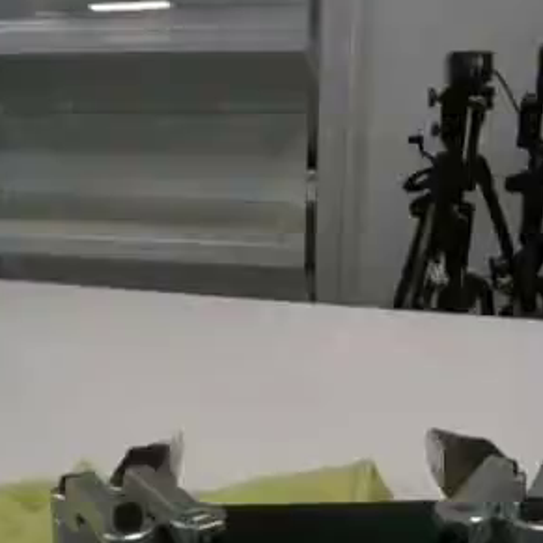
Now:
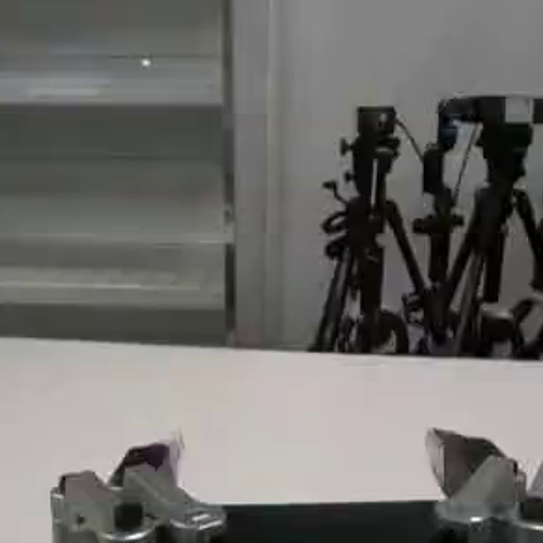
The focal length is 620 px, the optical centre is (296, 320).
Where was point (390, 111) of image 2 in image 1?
[487, 56]
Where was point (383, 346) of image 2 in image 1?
[466, 311]
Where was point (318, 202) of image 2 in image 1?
[403, 156]
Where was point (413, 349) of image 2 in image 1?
[499, 316]
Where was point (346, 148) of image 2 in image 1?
[434, 99]
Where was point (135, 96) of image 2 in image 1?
[216, 42]
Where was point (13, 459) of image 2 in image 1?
[93, 412]
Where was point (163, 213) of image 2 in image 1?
[240, 169]
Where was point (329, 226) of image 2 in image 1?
[411, 185]
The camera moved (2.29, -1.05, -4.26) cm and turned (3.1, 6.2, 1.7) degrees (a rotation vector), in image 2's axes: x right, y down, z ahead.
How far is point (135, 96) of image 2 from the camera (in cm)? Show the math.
In image 1: (216, 42)
Lens distortion: small
Corrected for the turn = (216, 42) rotated by (-3.1, -6.2, -1.7) degrees = (141, 80)
Shift in y = 80 - 96 = -16 px
Pixels from centre = 80 - 320 = -240 px
Depth = (focal length * move down - pixels from centre * move ahead) / shift = (620 * (-1.05) - (-240) * (-4.26)) / (-16) = (-651 - 1022.4) / (-16) = -1673.4 / (-16) = 104.6 cm
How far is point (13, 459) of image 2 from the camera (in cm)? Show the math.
In image 1: (93, 412)
Lens distortion: small
Corrected for the turn = (93, 412) rotated by (-3.1, -6.2, -1.7) degrees = (17, 459)
Shift in x = 17 - 13 = 4 px, too small to triangulate
Depth ≈ 45.3 cm
